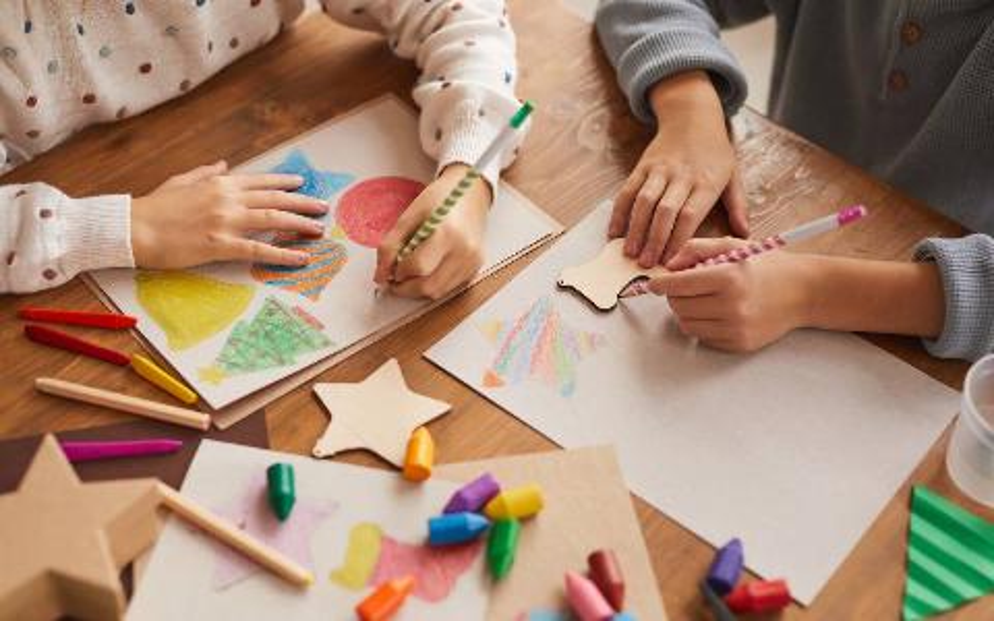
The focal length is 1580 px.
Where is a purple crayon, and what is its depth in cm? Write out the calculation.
Position in the image: (117, 450)
Opposite edges: (63, 450), (181, 446)
Size in the image = √((181 - 63)² + (450 - 446)²) = 118 px
Actual size ≈ 7.5 cm
Depth = focal length × actual size / size in the image = 1580 × 7.5 / 118 = 100.4 cm
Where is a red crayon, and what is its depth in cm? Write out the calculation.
Position in the image: (77, 317)
Opposite edges: (17, 311), (137, 321)
Size in the image = √((137 - 17)² + (321 - 311)²) = 120 px
Actual size ≈ 8.2 cm
Depth = focal length × actual size / size in the image = 1580 × 8.2 / 120 = 108.0 cm
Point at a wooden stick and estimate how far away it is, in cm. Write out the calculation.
Position in the image: (123, 402)
Opposite edges: (36, 381), (210, 423)
Size in the image = √((210 - 36)² + (423 - 381)²) = 179 px
Actual size ≈ 11.6 cm
Depth = focal length × actual size / size in the image = 1580 × 11.6 / 179 = 102.4 cm
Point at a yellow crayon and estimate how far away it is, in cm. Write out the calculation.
Position in the image: (162, 379)
Opposite edges: (131, 357), (195, 402)
Size in the image = √((195 - 131)² + (402 - 357)²) = 78 px
Actual size ≈ 5.2 cm
Depth = focal length × actual size / size in the image = 1580 × 5.2 / 78 = 105.3 cm
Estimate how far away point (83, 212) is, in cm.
110.5
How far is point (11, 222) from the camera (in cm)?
109.2
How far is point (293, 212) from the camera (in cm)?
114.2
